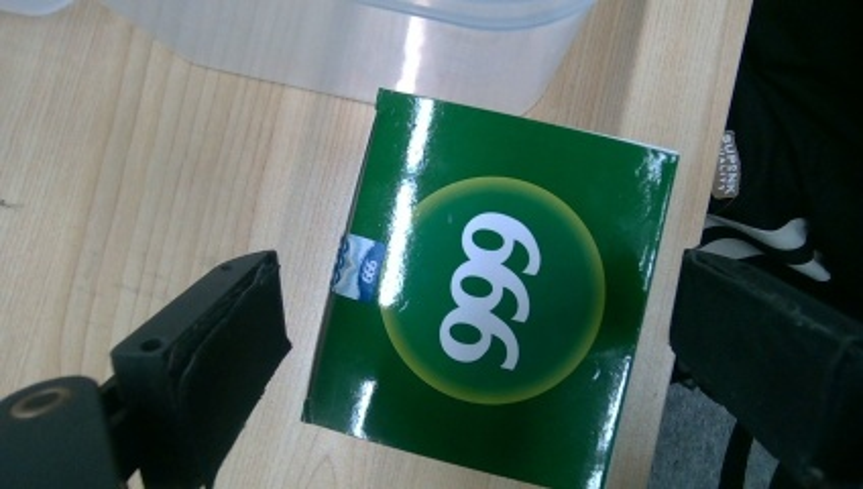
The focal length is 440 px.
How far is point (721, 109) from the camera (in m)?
0.18
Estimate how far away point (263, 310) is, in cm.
8.5
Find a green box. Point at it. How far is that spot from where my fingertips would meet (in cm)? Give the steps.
Where the fingertips would meet: pixel (469, 274), depth: about 11.4 cm
Green box: pixel (493, 274), depth: about 10.5 cm
Forward = object depth - fingertip depth = 10.5 - 11.4 = -0.9 cm
Right of the fingertips: about 0.5 cm
Down from the fingertips: about -0.1 cm
Distance = sqrt(forward^2 + right^2 + down^2) = sqrt((-0.9)^2 + 0.5^2 + (-0.1)^2) = 1.0 cm
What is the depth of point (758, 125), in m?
0.25
